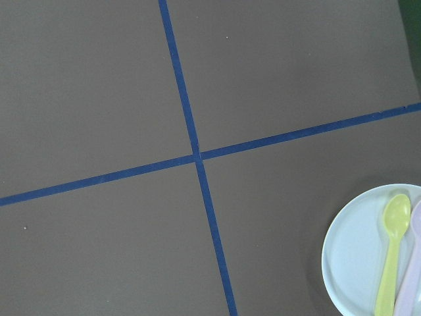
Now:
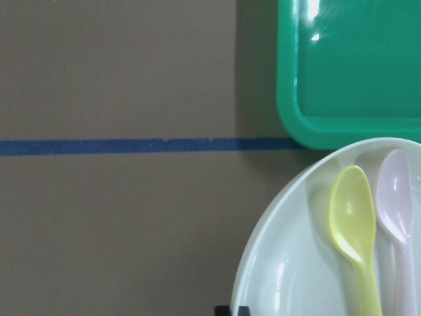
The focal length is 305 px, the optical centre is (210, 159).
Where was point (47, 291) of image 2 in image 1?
[334, 204]
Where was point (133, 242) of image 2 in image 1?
[373, 172]
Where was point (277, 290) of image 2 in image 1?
out of view
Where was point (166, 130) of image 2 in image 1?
[379, 106]
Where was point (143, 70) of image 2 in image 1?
[361, 76]
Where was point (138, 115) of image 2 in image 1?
[363, 101]
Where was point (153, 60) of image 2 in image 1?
[365, 69]
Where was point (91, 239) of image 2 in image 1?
[351, 174]
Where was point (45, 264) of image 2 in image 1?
[330, 190]
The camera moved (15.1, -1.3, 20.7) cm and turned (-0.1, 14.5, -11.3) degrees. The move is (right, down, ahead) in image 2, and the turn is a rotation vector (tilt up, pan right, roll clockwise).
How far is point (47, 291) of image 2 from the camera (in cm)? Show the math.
Match in image 1: (334, 204)
Lens distortion: small
Without the rotation = (334, 204) rotated by (0.1, -14.5, 11.3) degrees = (241, 215)
Disparity in x = 241 - 47 = 194 px
Pixels from centre = 241 - 210 = 31 px
Depth = (focal length * move right - pixels from centre * move ahead) / disparity = (305 * 15.1 - 31 * 20.7) / 194 = (4605.5 - 641.7) / 194 = 3963.8 / 194 = 20.4 cm
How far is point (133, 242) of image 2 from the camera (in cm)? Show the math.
Match in image 1: (373, 172)
Lens distortion: small
Without the rotation = (373, 172) rotated by (0.1, -14.5, 11.3) degrees = (279, 192)
Disparity in x = 279 - 133 = 146 px
Pixels from centre = 279 - 210 = 69 px
Depth = (focal length * move right - pixels from centre * move ahead) / disparity = (305 * 15.1 - 69 * 20.7) / 146 = (4605.5 - 1428.3) / 146 = 3177.2 / 146 = 21.8 cm
